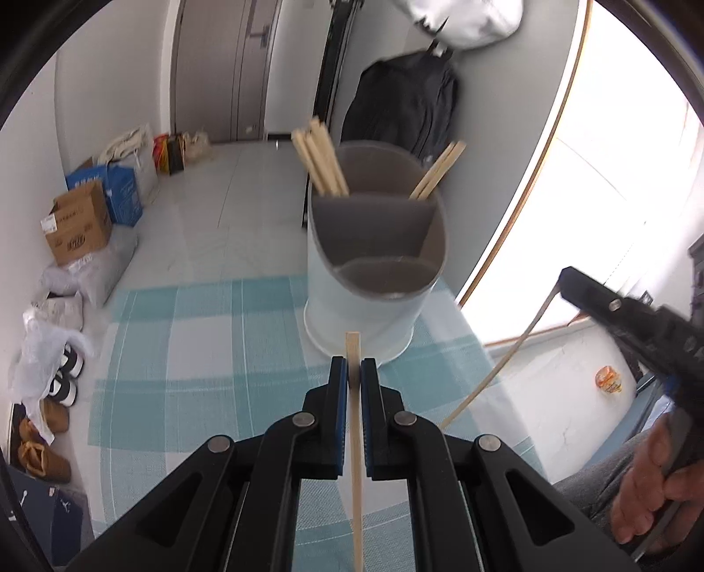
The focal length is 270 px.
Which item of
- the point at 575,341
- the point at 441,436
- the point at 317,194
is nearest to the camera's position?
the point at 441,436

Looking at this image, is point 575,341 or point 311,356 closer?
point 311,356

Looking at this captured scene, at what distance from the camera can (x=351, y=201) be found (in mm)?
198

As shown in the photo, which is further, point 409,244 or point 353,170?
point 409,244

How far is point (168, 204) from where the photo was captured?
3.658ft

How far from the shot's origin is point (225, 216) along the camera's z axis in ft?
3.639

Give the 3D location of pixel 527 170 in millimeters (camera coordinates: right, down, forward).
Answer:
(237, -175, 277)

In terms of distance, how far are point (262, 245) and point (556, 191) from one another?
3.178 ft

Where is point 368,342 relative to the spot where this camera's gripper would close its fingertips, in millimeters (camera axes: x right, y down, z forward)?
(14, 0, 96)

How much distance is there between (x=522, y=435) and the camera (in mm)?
223

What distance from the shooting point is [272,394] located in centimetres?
22.7

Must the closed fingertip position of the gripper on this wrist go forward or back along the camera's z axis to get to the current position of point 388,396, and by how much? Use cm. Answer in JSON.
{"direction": "back", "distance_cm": 4.0}

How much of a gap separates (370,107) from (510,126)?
0.240m

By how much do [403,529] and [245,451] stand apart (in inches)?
7.17

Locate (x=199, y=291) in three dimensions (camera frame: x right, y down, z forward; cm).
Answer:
(-18.0, -1.1, 28.7)

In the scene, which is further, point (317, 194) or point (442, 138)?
point (442, 138)

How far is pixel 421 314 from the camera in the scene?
32.5cm

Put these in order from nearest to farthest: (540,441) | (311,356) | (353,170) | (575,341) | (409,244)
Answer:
(353,170) < (409,244) < (311,356) < (540,441) < (575,341)

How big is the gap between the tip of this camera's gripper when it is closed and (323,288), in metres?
0.081

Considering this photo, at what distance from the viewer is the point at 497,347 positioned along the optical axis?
2.407 ft

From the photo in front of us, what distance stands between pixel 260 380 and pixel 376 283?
138 mm

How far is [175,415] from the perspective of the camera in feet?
0.617

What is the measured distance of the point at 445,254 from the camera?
0.666 ft

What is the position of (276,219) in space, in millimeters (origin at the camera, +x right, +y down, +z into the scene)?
(-336, -364, 1149)

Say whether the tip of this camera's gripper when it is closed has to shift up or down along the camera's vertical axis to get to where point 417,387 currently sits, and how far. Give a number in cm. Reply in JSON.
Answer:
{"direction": "down", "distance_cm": 5.2}

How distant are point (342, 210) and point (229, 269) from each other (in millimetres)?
816

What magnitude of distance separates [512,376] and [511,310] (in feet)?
1.239
